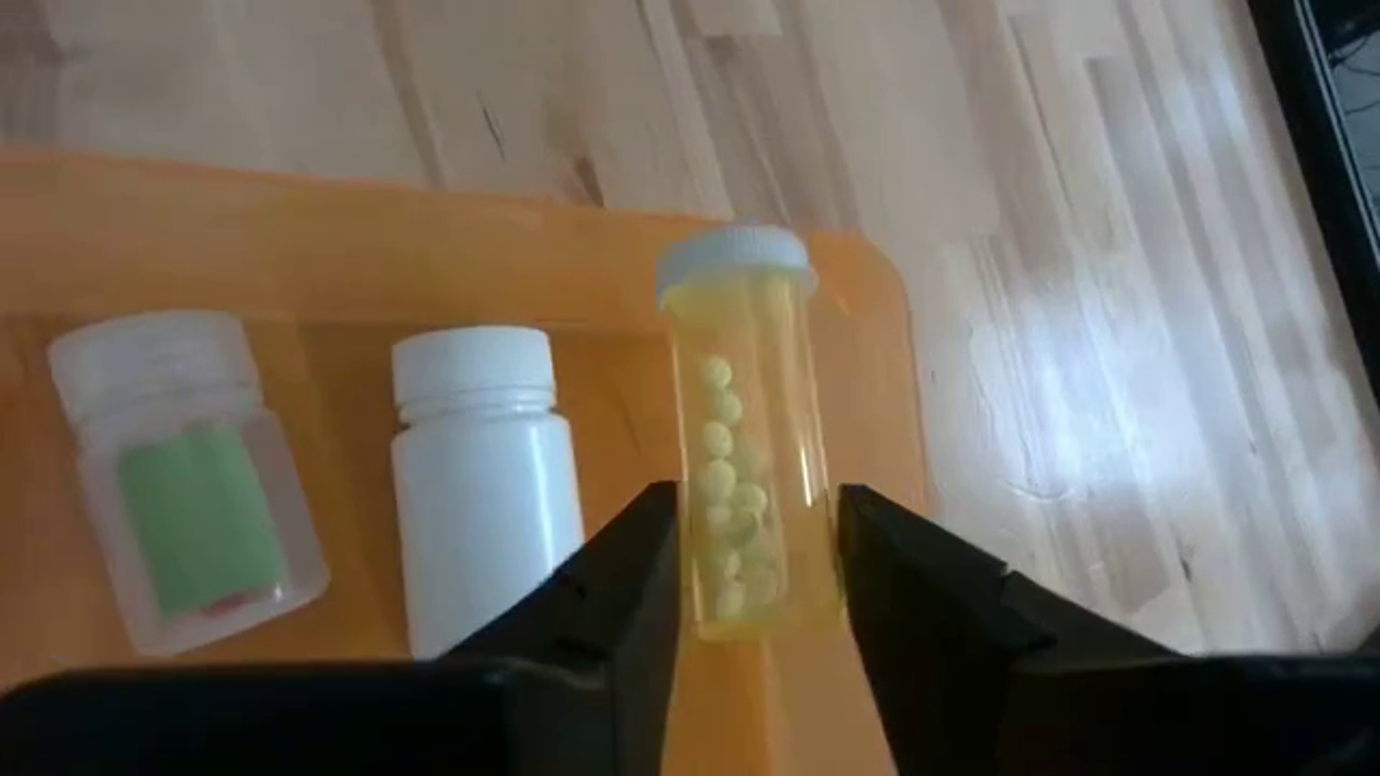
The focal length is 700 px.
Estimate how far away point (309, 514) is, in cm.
15.1
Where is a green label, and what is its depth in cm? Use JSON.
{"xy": [186, 507], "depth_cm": 12.9}
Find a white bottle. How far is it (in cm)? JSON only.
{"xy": [486, 486], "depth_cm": 14.6}
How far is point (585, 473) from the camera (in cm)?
19.5
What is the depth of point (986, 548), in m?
0.26
